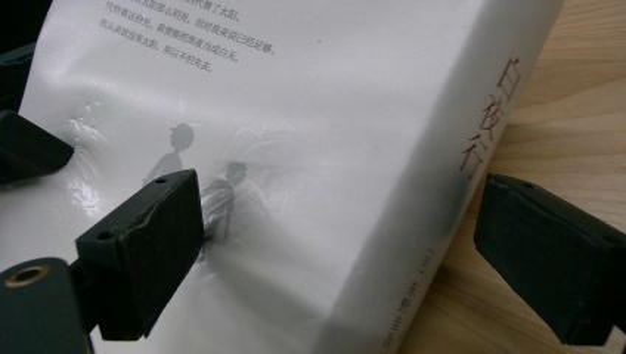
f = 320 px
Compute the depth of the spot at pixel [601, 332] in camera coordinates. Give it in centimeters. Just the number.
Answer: 6.1
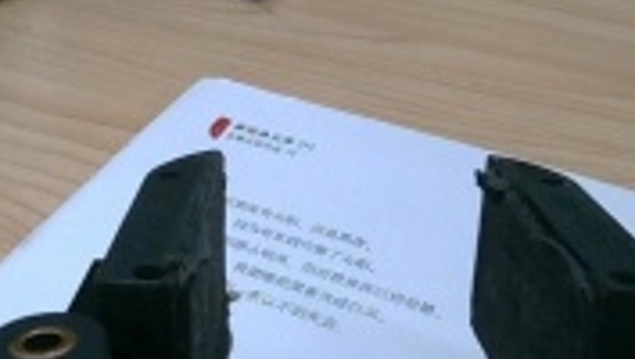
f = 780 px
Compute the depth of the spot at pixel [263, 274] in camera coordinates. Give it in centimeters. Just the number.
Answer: 17.3
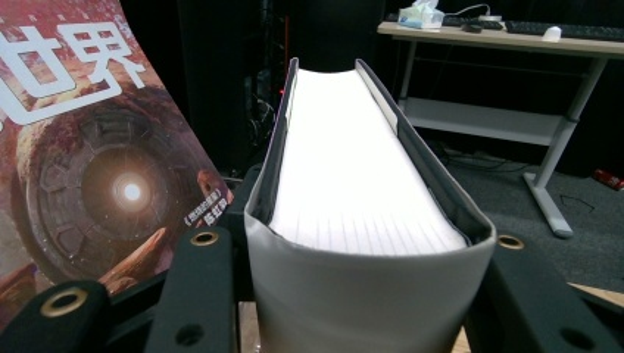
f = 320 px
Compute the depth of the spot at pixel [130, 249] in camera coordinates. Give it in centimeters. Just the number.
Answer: 16.6
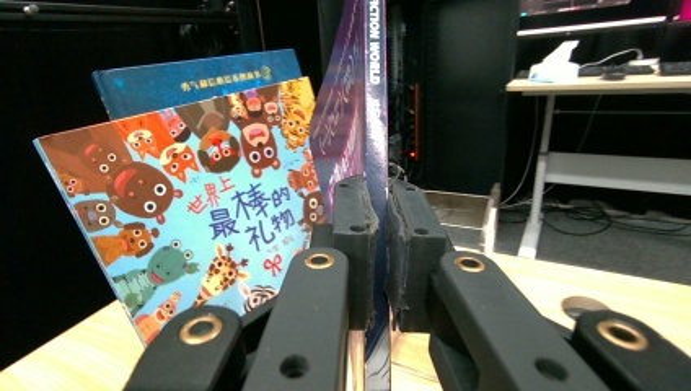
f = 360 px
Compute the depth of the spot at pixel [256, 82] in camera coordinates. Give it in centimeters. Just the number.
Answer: 37.6
